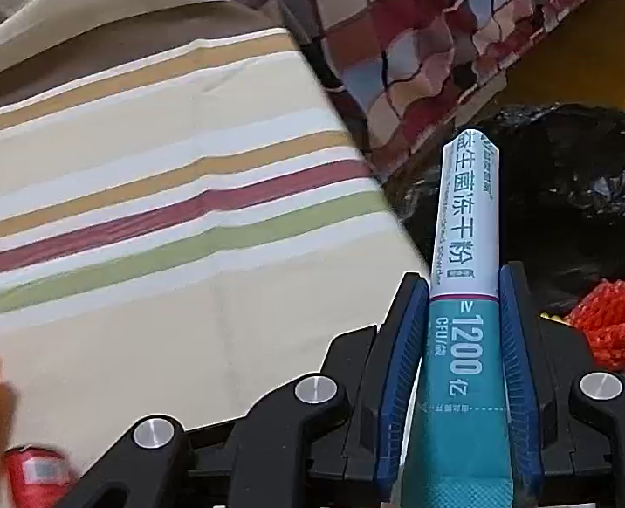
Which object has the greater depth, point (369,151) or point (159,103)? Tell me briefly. Point (369,151).
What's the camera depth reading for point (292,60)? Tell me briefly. It's 26.8 cm away.
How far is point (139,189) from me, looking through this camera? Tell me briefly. Close to 22.6 cm.
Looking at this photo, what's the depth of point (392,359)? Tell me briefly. Depth: 9.3 cm.
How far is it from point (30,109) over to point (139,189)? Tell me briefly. Straight line: 11.7 cm.
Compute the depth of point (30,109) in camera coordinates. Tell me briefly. The camera is 27.7 cm from point (30,109).
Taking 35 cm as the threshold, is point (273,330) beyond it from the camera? no
